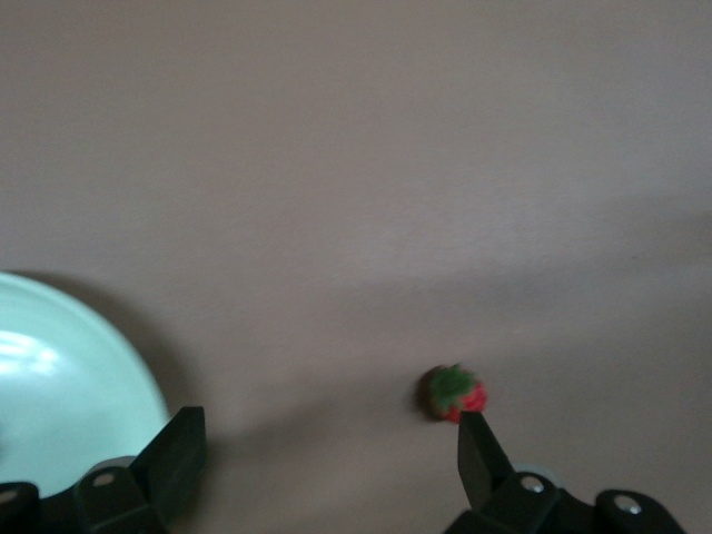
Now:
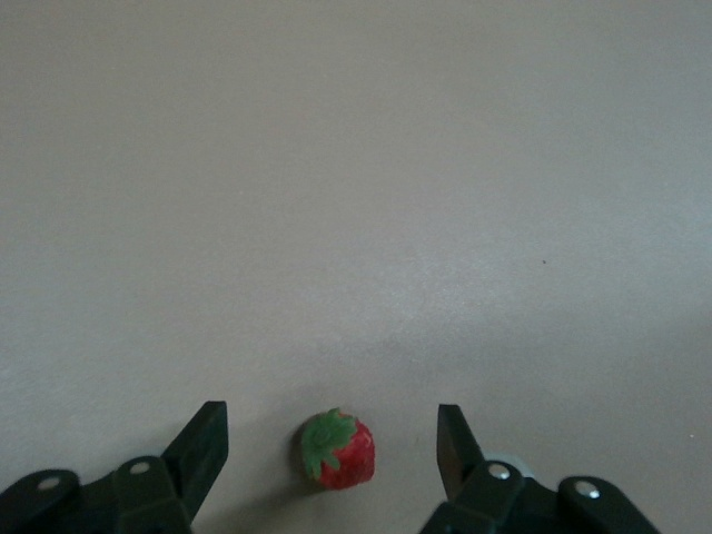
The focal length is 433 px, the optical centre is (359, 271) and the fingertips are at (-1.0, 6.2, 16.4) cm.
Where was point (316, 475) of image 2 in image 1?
[444, 412]
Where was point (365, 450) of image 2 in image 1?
[481, 398]
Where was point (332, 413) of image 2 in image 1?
[455, 367]
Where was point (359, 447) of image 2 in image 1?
[478, 397]
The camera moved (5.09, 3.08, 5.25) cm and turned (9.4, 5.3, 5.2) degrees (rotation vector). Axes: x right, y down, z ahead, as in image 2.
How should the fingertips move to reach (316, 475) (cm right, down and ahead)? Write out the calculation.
In image 1: (444, 412)
Lens distortion: small
Without the rotation = (444, 412) rotated by (-9.4, -5.3, -5.2) degrees = (424, 486)
Disparity in x = 424 - 316 = 108 px
Pixels from centre = 424 - 359 = 65 px
Depth = (focal length * move right - pixels from centre * move ahead) / disparity = (433 * 5.09 - 65 * 5.25) / 108 = (2203.97 - 341.25) / 108 = 1862.72 / 108 = 17.2 cm
Right of the camera = (x - centre x) * depth / focal length = (316 - 359) * 17.2 / 433 = -1.7 cm
Down from the camera = (y - centre y) * depth / focal length = (475 - 271) * 17.2 / 433 = 8.1 cm
From the fingertips = (right, down, depth) - fingertips = (-1.7, 8.1, 17.2) - (-1.0, 6.2, 16.4) = (-0.7, 1.9, 0.8) cm
Between the fingers? no
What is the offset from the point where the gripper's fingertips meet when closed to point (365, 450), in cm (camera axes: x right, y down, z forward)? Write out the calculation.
In image 1: (481, 398)
Lens distortion: small
Without the rotation = (481, 398) rotated by (-9.4, -5.3, -5.2) degrees = (459, 465)
Disparity in x = 459 - 365 = 94 px
Pixels from centre = 459 - 359 = 100 px
Depth = (focal length * move right - pixels from centre * move ahead) / disparity = (433 * 5.09 - 100 * 5.25) / 94 = (2203.97 - 525) / 94 = 1678.97 / 94 = 17.9 cm
Right of the camera = (x - centre x) * depth / focal length = (365 - 359) * 17.9 / 433 = 0.2 cm
Down from the camera = (y - centre y) * depth / focal length = (450 - 271) * 17.9 / 433 = 7.4 cm
From the fingertips = (right, down, depth) - fingertips = (0.2, 7.4, 17.9) - (-1.0, 6.2, 16.4) = (1.2, 1.2, 1.5) cm
Between the fingers? maybe
